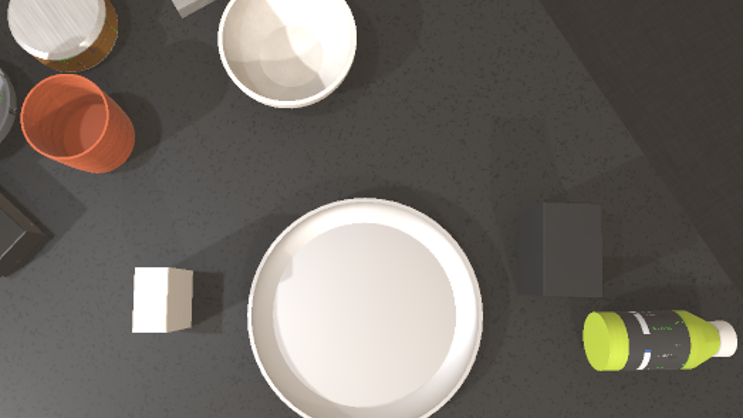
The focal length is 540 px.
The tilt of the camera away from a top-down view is 9°.
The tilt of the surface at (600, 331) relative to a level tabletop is 89°.
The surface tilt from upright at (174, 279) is 1°.
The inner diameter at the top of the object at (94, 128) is 67 mm.
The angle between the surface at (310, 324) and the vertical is 90°.
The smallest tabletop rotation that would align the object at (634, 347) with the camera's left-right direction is 1°.
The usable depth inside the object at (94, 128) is 58 mm.
